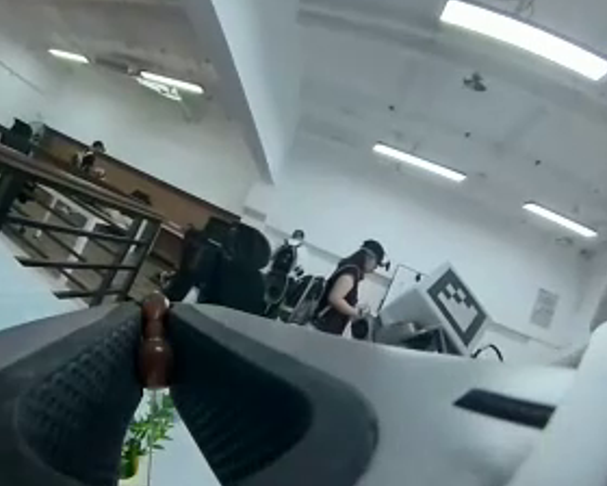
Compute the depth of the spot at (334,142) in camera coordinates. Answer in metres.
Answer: 5.764 m.
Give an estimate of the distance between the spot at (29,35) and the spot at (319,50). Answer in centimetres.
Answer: 574.8 cm.
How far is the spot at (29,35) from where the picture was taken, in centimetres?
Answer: 395.3 cm.
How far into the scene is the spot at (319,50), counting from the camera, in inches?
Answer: 144.0 in.
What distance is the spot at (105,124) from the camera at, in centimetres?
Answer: 511.2 cm.
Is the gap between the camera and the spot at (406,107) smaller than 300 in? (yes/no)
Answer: Yes.
